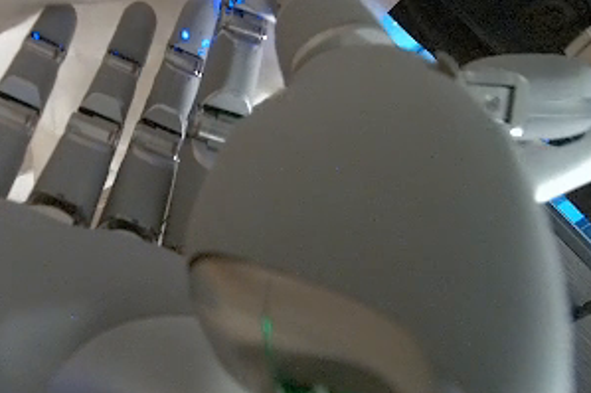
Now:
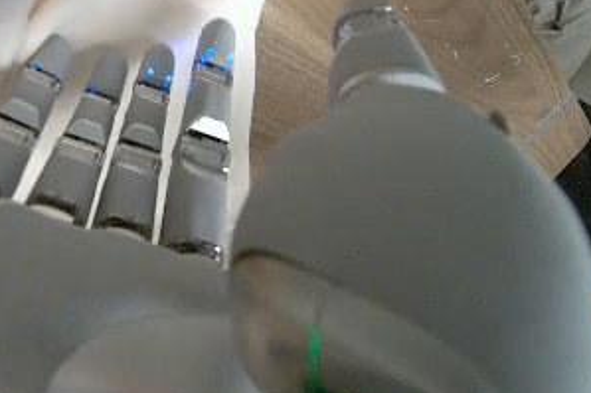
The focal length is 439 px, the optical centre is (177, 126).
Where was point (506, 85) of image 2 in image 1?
out of view
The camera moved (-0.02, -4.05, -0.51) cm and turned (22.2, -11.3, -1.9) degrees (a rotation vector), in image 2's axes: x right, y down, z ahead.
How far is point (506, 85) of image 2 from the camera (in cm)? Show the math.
In image 1: out of view, so can't triangulate
Depth ≈ 41.7 cm
